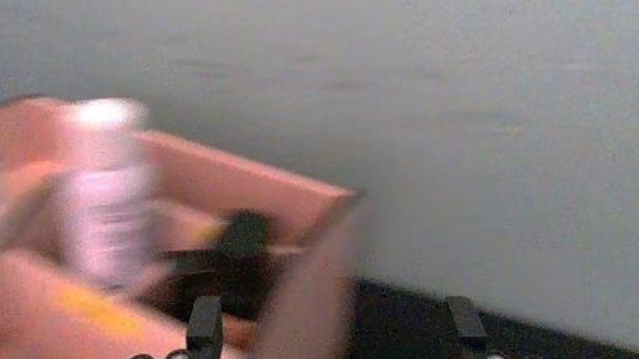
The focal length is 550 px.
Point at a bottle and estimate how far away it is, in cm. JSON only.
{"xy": [110, 184], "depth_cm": 27.6}
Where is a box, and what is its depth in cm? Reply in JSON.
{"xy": [23, 349], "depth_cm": 32.1}
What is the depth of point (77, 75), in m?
0.500
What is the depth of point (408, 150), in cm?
41.7
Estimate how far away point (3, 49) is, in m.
0.520
